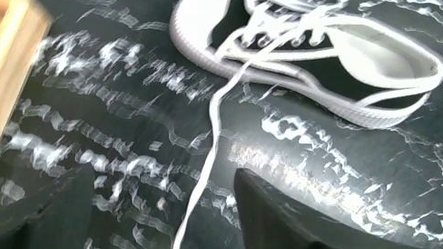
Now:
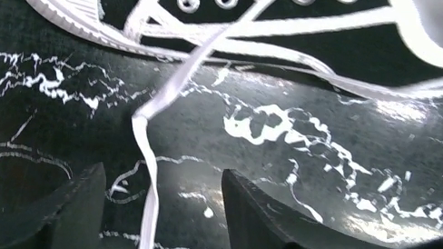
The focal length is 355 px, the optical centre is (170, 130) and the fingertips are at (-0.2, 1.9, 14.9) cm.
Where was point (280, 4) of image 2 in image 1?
[285, 45]
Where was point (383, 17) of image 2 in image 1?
[331, 53]
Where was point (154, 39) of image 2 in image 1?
[228, 60]
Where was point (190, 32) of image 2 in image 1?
[245, 56]
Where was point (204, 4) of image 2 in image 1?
[252, 44]
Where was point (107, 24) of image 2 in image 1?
[208, 51]
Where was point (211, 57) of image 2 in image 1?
[254, 73]
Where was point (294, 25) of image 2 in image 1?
[291, 55]
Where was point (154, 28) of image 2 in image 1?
[229, 53]
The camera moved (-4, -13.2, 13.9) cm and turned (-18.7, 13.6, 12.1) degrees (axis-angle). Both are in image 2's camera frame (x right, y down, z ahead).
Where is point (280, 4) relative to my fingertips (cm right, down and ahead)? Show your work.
Same point in image 1: (285, 45)
Lens distortion: small
Corrected for the turn = (285, 45) rotated by (18.7, -13.6, -12.1) degrees = (172, -102)
Parallax in x = 172 - 280 = -108 px
Pixels from centre = 172 - 170 = 2 px
Depth = (focal length * move right - pixels from centre * move ahead) / parallax = (355 * (-4) - 2 * 13.9) / (-108) = (-1420 - 27.8) / (-108) = -1447.8 / (-108) = 13.4 cm
Right of the camera = (x - centre x) * depth / focal length = (280 - 170) * 13.4 / 355 = 4.2 cm
Down from the camera = (y - centre y) * depth / focal length = (4 - 130) * 13.4 / 355 = -4.8 cm
Offset = (right, down, depth) - fingertips = (4.2, -4.8, 13.4) - (-0.2, 1.9, 14.9) = (4.4, -6.7, -1.5) cm
Is that point where the fingertips would close? no
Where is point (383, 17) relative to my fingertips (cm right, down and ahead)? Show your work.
Same point in image 1: (331, 53)
Lens distortion: small
Corrected for the turn = (331, 53) rotated by (18.7, -13.6, -12.1) degrees = (220, -98)
Parallax in x = 220 - 383 = -163 px
Pixels from centre = 220 - 170 = 50 px
Depth = (focal length * move right - pixels from centre * move ahead) / parallax = (355 * (-4) - 50 * 13.9) / (-163) = (-1420 - 695) / (-163) = -2115 / (-163) = 13.0 cm
Right of the camera = (x - centre x) * depth / focal length = (383 - 170) * 13.0 / 355 = 7.8 cm
Down from the camera = (y - centre y) * depth / focal length = (17 - 130) * 13.0 / 355 = -4.1 cm
Offset = (right, down, depth) - fingertips = (7.8, -4.1, 13.0) - (-0.2, 1.9, 14.9) = (8.0, -6.0, -1.9) cm
Is that point where the fingertips would close? no
